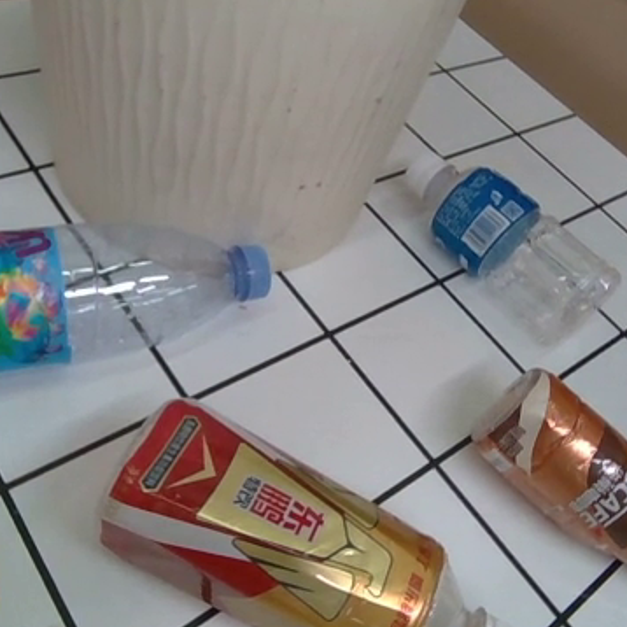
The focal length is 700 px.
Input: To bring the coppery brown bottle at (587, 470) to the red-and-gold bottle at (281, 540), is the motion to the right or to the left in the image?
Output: left
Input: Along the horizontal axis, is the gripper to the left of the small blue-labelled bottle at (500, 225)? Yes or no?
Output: Yes.
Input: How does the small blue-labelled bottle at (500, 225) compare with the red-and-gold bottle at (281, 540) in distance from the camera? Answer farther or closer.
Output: farther
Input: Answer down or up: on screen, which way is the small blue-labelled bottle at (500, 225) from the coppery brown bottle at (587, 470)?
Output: up
